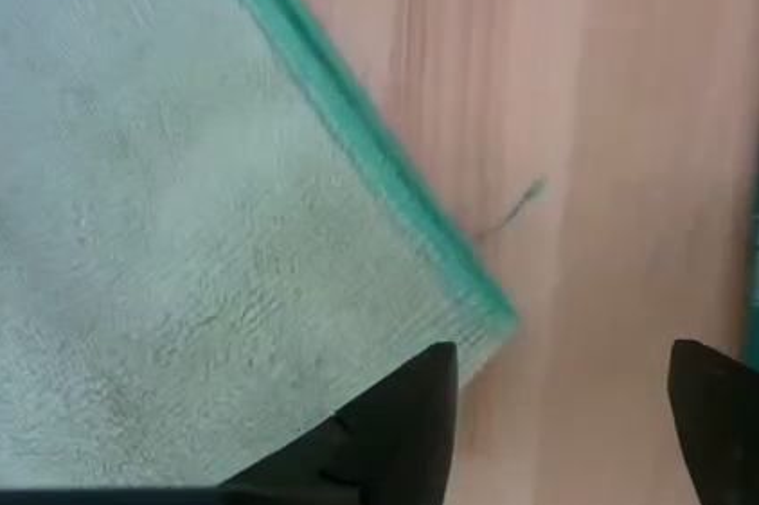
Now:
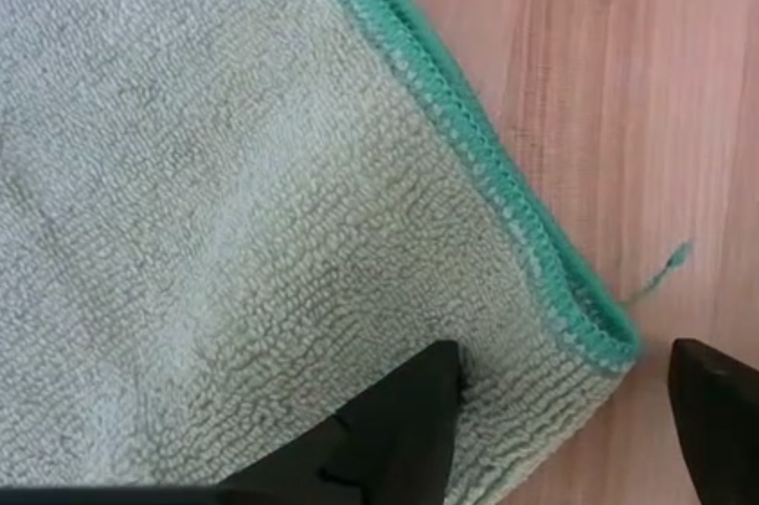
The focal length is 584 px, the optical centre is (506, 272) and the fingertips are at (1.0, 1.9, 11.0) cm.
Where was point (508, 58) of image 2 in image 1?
[391, 36]
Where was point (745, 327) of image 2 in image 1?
[588, 241]
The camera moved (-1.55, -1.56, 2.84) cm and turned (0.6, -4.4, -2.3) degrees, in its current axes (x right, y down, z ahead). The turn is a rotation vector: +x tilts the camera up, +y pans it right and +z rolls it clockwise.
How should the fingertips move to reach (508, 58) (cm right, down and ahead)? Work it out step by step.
Same point in image 1: (391, 36)
Lens distortion: small
With the camera's turn undone = (391, 36) rotated by (-0.6, 4.4, 2.3) degrees = (447, 42)
Disparity in x = 447 - 508 = -61 px
Pixels from centre = 447 - 506 = -59 px
Depth = (focal length * move right - pixels from centre * move ahead) / disparity = (584 * (-1.55) - (-59) * 2.84) / (-61) = (-905.2 - (-167.56)) / (-61) = -737.64 / (-61) = 12.1 cm
Right of the camera = (x - centre x) * depth / focal length = (508 - 506) * 12.1 / 584 = 0.0 cm
Down from the camera = (y - centre y) * depth / focal length = (58 - 272) * 12.1 / 584 = -4.4 cm
From the fingertips = (right, down, depth) - fingertips = (0.0, -4.4, 12.1) - (1.0, 1.9, 11.0) = (-1.0, -6.3, 1.1) cm
Between the fingers? no
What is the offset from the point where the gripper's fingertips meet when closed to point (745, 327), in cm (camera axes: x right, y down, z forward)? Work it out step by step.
Same point in image 1: (588, 241)
Lens distortion: small
With the camera's turn undone = (588, 241) rotated by (-0.6, 4.4, 2.3) degrees = (635, 251)
Disparity in x = 635 - 745 = -110 px
Pixels from centre = 635 - 506 = 129 px
Depth = (focal length * move right - pixels from centre * move ahead) / disparity = (584 * (-1.55) - 129 * 2.84) / (-110) = (-905.2 - 366.36) / (-110) = -1271.56 / (-110) = 11.6 cm
Right of the camera = (x - centre x) * depth / focal length = (745 - 506) * 11.6 / 584 = 4.7 cm
Down from the camera = (y - centre y) * depth / focal length = (327 - 272) * 11.6 / 584 = 1.1 cm
From the fingertips = (right, down, depth) - fingertips = (4.7, 1.1, 11.6) - (1.0, 1.9, 11.0) = (3.7, -0.8, 0.6) cm
Between the fingers? maybe
